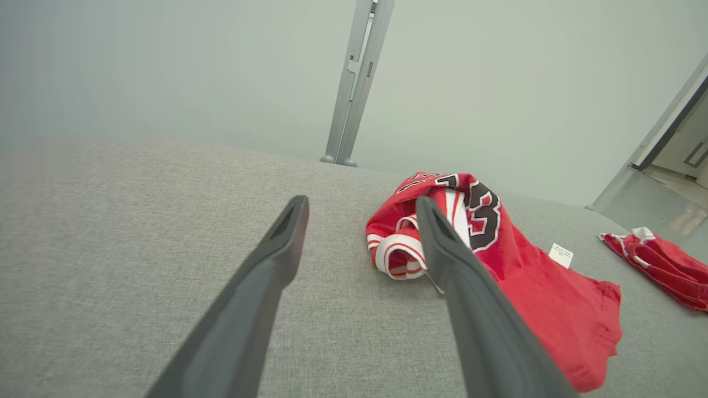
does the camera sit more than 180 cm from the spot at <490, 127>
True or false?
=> False.
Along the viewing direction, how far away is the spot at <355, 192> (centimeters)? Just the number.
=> 36.9
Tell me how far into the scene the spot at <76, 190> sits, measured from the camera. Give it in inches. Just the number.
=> 10.0
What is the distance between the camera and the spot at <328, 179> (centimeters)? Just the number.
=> 38.3
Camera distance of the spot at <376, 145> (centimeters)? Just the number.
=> 75.5
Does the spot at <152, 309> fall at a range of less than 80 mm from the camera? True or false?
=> False.
